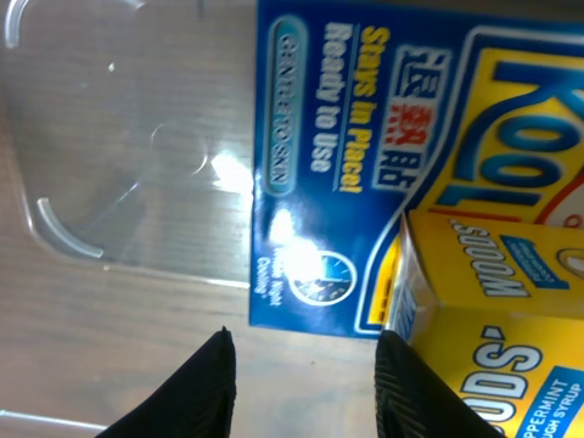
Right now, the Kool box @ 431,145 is 63 mm from the gripper tips.
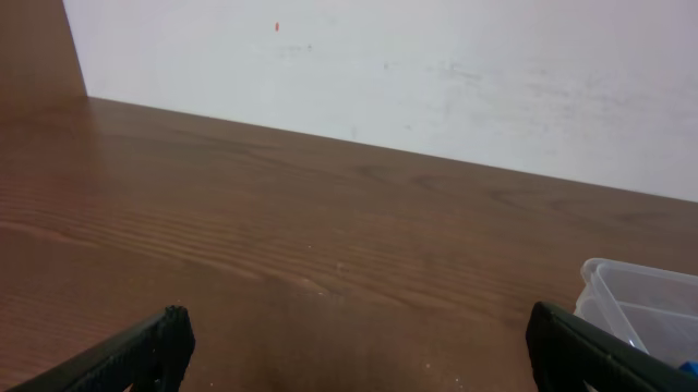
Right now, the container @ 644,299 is 272 mm from the gripper tips.
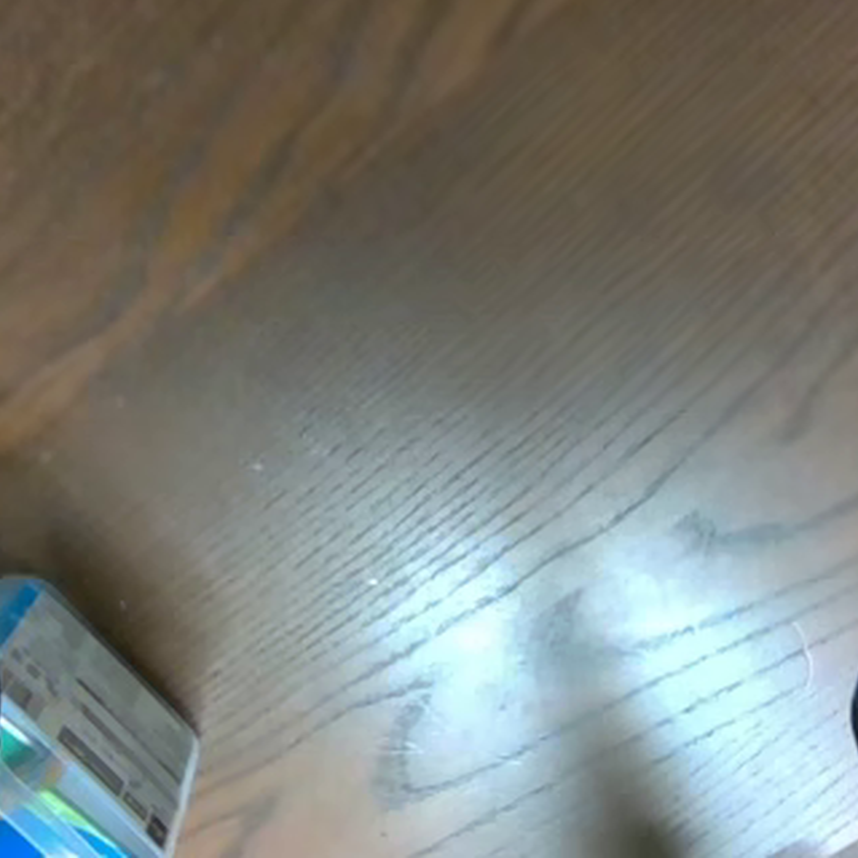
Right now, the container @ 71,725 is 261 mm from the gripper tips.
